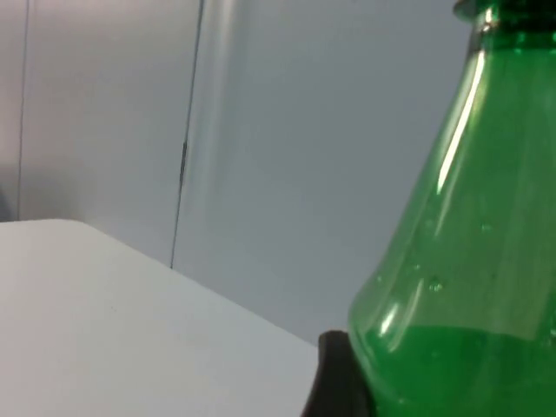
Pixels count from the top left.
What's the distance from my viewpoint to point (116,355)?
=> 393 mm.
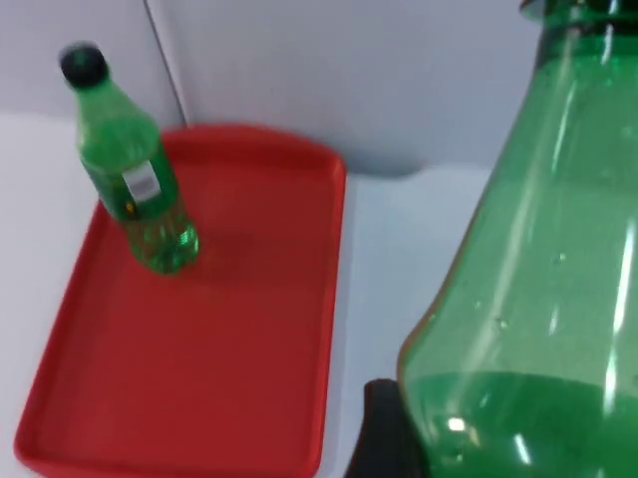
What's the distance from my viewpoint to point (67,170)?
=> 710 mm.
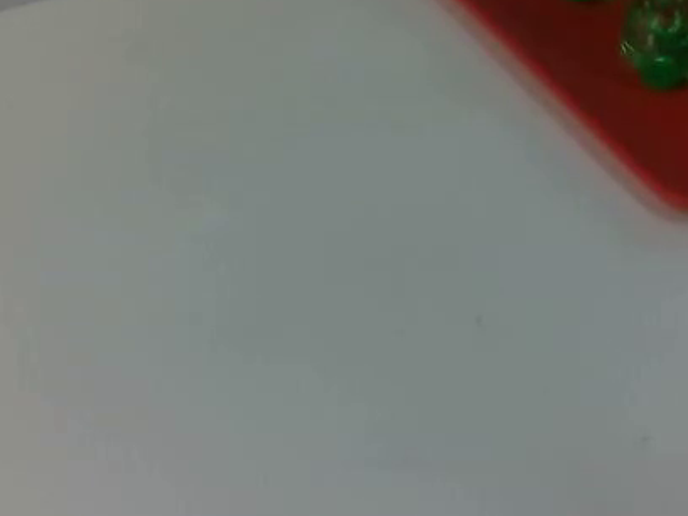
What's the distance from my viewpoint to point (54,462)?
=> 465 mm.
